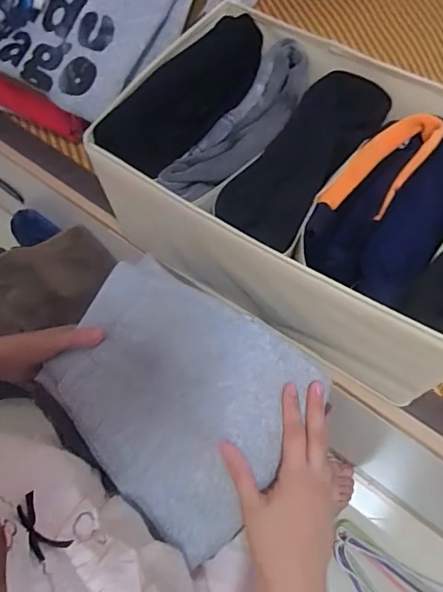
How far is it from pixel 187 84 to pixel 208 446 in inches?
14.14

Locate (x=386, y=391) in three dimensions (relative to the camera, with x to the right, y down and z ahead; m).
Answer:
(0.177, 0.102, 0.500)

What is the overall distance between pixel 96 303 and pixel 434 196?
348 mm

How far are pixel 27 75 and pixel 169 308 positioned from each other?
0.361 m

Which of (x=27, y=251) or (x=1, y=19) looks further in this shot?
(x=27, y=251)

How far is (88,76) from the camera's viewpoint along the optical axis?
1.857 ft

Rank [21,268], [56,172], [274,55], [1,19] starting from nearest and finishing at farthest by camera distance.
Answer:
[274,55], [1,19], [56,172], [21,268]

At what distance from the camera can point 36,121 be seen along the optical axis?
0.685 meters

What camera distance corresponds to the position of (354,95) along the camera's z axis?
492 millimetres

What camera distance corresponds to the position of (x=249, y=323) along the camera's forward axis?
1.465ft

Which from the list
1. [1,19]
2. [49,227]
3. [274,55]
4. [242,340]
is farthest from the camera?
[49,227]

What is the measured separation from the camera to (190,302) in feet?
1.483

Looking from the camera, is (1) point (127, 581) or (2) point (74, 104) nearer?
(1) point (127, 581)

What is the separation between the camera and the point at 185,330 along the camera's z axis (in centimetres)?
43.9

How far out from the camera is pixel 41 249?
29.37 inches

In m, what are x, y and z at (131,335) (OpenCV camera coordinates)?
(-0.086, 0.038, 0.448)

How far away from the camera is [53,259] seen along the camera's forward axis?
74.3 cm

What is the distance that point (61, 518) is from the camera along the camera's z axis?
0.309m

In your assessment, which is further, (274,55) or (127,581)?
(274,55)

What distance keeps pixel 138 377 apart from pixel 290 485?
16.5 centimetres

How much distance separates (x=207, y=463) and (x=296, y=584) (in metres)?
0.117

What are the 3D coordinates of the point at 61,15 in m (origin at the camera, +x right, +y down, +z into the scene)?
(-0.187, -0.329, 0.547)

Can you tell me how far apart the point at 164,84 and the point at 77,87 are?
0.150 meters
